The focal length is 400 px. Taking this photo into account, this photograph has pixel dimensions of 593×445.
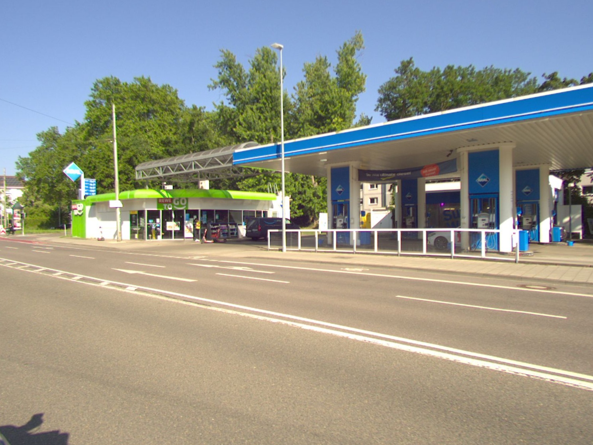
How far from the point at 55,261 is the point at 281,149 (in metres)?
11.3

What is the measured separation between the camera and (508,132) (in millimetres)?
15469

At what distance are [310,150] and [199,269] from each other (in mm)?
8804

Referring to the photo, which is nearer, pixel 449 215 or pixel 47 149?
pixel 449 215

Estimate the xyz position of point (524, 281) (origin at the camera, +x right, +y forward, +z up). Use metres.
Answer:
(5.89, 10.43, -1.49)

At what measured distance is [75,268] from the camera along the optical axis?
13353 mm

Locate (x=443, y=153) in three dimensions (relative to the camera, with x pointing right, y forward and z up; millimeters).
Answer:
(7578, 20654, 3429)

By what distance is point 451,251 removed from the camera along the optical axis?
60.4ft

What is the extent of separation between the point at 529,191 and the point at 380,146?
491 inches

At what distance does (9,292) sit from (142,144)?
169 ft

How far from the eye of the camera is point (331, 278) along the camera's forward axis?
10880 mm

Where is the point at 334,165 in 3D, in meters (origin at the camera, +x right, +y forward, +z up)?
(2.19, 22.94, 3.18)

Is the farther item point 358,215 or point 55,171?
point 55,171

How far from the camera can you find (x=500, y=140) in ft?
56.1

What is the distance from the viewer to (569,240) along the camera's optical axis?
87.3 feet

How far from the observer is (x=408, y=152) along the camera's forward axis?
19.8 metres

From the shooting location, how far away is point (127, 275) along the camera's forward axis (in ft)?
37.3

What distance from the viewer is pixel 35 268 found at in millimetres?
13253

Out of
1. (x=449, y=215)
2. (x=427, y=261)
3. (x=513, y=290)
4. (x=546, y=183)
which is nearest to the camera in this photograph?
(x=513, y=290)

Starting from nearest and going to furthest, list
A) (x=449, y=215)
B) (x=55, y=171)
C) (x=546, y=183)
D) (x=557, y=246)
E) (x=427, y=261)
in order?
1. (x=427, y=261)
2. (x=557, y=246)
3. (x=546, y=183)
4. (x=449, y=215)
5. (x=55, y=171)

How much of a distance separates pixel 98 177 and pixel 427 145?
42.1m

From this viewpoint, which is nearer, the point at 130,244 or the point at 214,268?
the point at 214,268

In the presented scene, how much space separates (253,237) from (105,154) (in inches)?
1094
